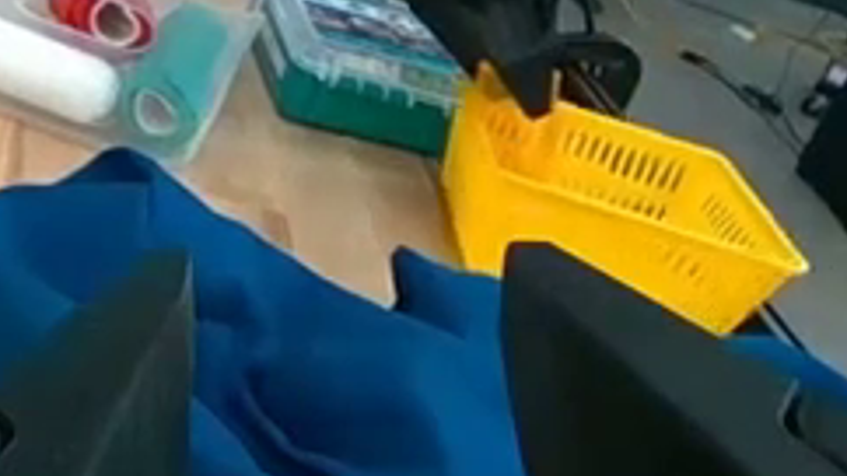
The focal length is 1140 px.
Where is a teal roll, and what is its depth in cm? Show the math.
Position in the image: (173, 85)
Edge pixels: (137, 60), (215, 99)
Size in the image = sqrt((215 - 137)**2 + (99 - 60)**2) = 87 px
Actual size ~ 3.7 cm
Depth = focal length * actual size / size in the image = 1140 * 3.7 / 87 = 48.5 cm
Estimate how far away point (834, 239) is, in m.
3.084
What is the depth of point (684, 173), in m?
0.587
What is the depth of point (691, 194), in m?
0.586
